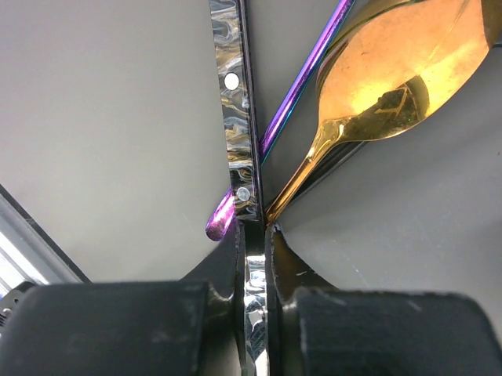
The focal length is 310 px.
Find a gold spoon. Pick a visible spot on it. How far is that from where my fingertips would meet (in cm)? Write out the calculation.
Where the fingertips would meet: pixel (256, 228), depth ≈ 14.9 cm
Gold spoon: pixel (394, 68), depth ≈ 9.8 cm
Ahead = object depth - fingertip depth = 9.8 - 14.9 = -5.1 cm
Right of the fingertips ≈ 4.4 cm
Down from the fingertips ≈ -5.8 cm
Total distance = √(ahead² + right² + down²) = √((-5.1)² + 4.4² + (-5.8)²) = 8.9 cm
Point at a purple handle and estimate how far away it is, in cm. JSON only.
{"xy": [218, 223], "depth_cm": 15.4}
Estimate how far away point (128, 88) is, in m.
0.144
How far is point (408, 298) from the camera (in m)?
0.033
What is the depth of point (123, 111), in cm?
15.0
